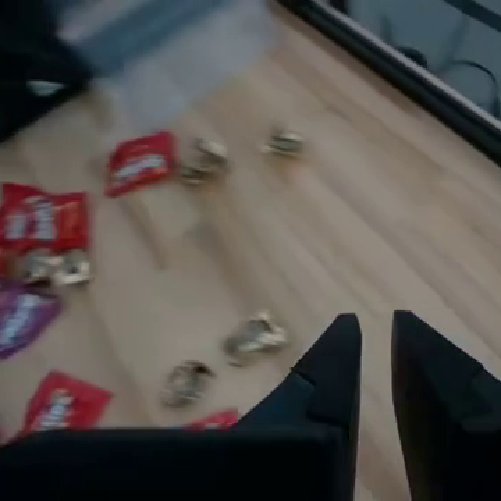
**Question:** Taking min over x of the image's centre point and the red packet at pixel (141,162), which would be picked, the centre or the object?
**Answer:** the object

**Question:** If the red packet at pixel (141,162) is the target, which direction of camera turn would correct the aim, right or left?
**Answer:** left

